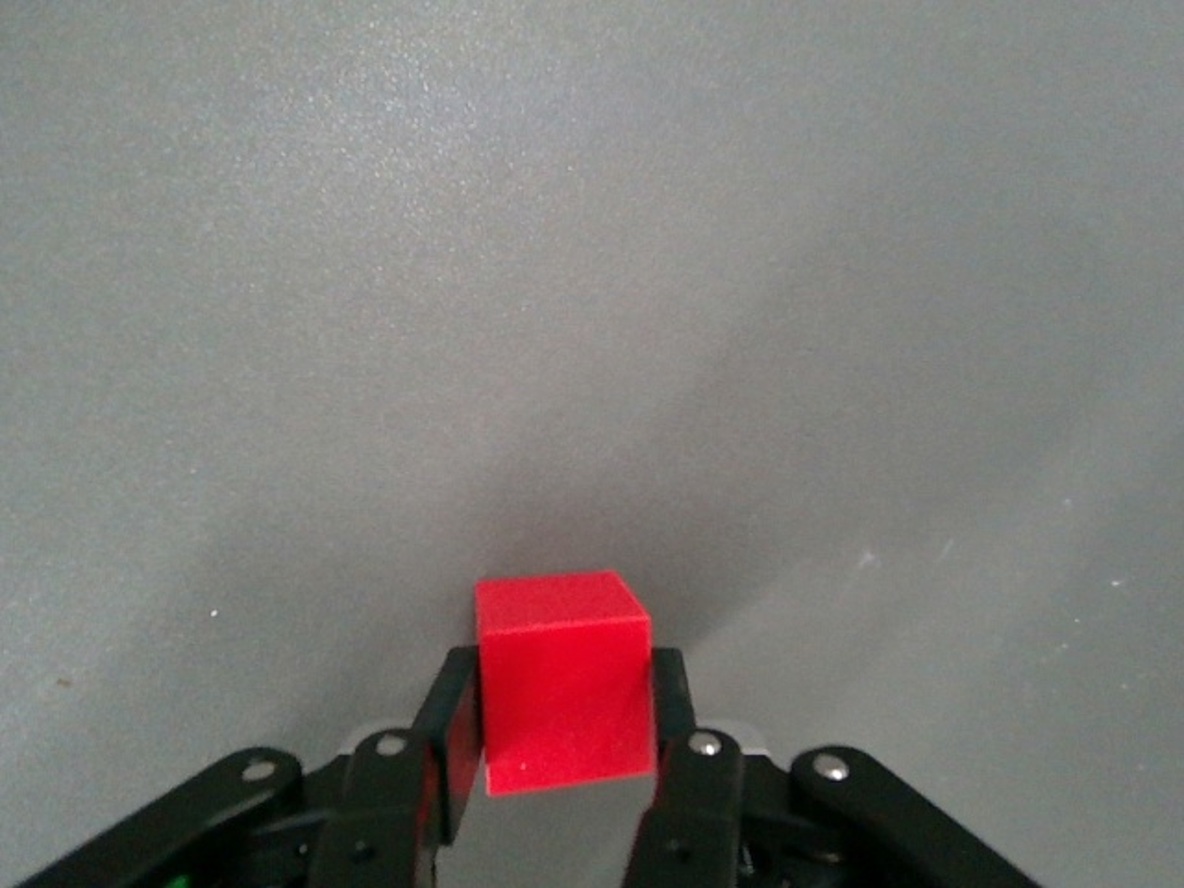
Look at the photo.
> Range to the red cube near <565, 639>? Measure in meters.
0.146 m
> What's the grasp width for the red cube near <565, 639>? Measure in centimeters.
3.5 cm
